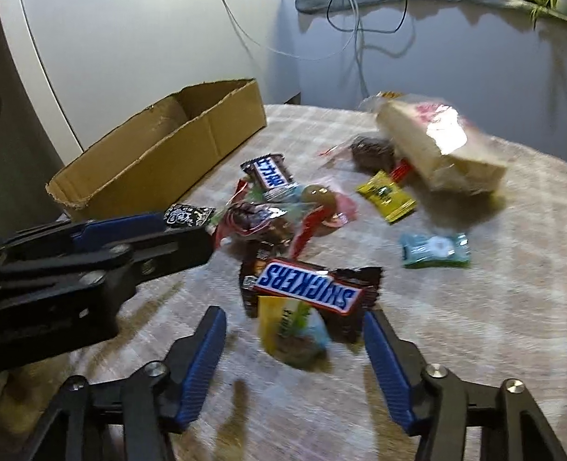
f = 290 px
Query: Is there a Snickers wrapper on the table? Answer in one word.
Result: Yes
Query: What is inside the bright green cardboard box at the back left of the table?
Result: The cardboard box at the back left is brown, not bright green, and its contents can't be seen.
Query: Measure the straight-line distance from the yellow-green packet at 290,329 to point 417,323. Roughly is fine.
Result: 74 millimetres
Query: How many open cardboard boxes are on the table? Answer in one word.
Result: One
